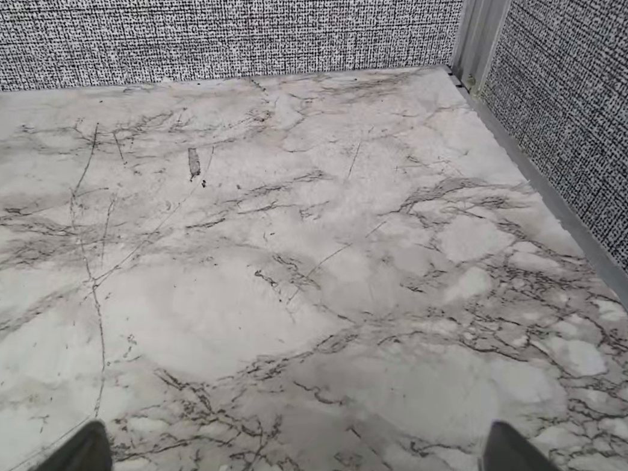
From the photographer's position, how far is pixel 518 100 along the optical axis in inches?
18.30

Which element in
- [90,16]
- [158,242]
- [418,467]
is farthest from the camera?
[90,16]

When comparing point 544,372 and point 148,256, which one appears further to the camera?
point 148,256

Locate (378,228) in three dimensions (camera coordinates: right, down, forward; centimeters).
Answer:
(4.8, -0.6, 31.2)

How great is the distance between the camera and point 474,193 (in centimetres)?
34.0

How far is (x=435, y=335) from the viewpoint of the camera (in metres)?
0.255

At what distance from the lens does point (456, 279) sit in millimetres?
284

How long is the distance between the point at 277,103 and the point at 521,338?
0.306m

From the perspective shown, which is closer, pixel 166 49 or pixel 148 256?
pixel 148 256

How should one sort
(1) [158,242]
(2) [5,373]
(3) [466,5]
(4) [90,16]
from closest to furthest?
(2) [5,373], (1) [158,242], (4) [90,16], (3) [466,5]

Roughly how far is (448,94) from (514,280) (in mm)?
238

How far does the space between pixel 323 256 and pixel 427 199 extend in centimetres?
10.5

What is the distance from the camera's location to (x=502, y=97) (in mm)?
492

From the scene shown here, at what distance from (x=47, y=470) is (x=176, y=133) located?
0.348 meters

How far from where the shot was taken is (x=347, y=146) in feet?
1.246

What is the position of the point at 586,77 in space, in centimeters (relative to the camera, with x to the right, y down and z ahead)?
(24.6, -13.4, 36.9)

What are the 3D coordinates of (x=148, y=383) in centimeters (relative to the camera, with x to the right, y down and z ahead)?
(-9.4, 7.8, 23.0)

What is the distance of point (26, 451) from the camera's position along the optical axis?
0.674 feet

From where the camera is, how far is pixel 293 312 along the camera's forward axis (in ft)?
0.862

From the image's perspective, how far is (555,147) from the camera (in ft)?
1.364

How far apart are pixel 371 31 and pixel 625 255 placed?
34.7 centimetres

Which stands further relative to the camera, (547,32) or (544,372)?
(547,32)

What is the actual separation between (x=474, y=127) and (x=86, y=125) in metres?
0.386
